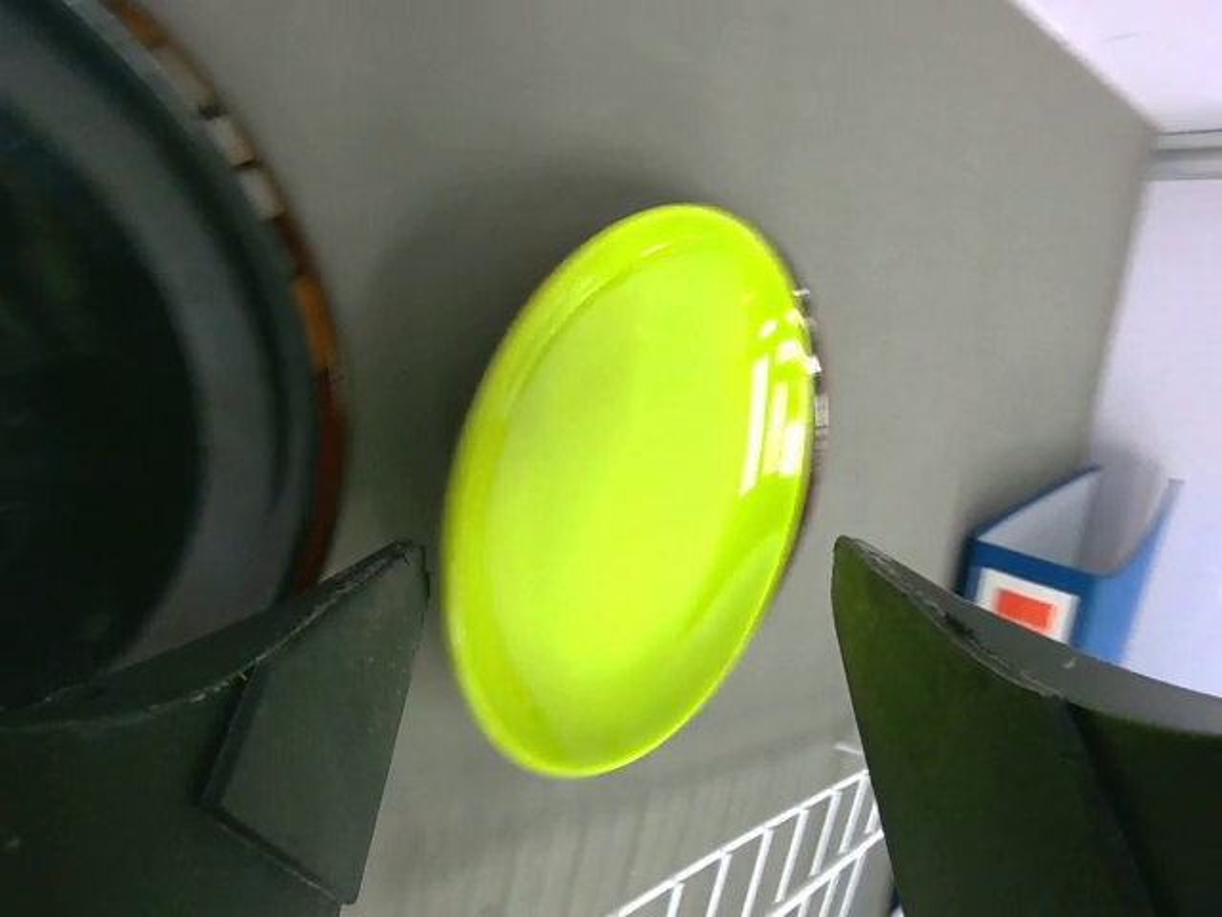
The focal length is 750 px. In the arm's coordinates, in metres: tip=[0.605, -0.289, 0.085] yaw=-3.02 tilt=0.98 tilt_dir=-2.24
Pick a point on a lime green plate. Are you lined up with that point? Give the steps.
Lime green plate: at (631, 497)
Where the gripper would land if it went straight down: (494, 509)
Offset right in the picture ≈ 0.050 m
Offset up in the picture ≈ -0.009 m
Picture right, in the arm's axes = (cos(yaw), sin(yaw)) = (cos(-3.02), sin(-3.02)) = (-0.993, -0.121)
Picture up, in the arm's axes = (-sin(yaw), cos(yaw)) = (0.121, -0.993)
Move = offset right × picture right + offset up × picture up = 0.050 × (-0.993, -0.121) + (-0.009) × (0.121, -0.993) = (-0.051, 0.003) m
Target = tip + move = (0.605, -0.289) + (-0.051, 0.003) = (0.554, -0.286) m
Distance to move = √((-0.051)² + 0.003²) = 0.051 m
Lined up (within 0.02 m)? 0.051 ≥ 0.02, so no
